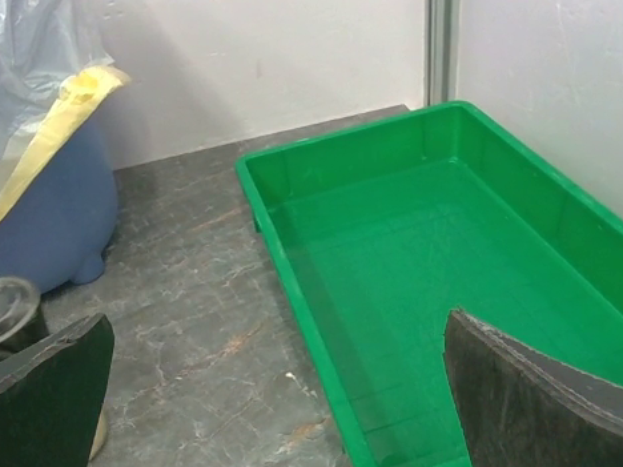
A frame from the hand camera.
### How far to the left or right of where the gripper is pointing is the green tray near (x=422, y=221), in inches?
Right 5.3 in.

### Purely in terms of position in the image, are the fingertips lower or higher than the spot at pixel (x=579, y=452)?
Higher.

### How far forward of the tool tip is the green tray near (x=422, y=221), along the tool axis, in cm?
~28.7 cm.

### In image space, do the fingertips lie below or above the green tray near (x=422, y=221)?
Below.

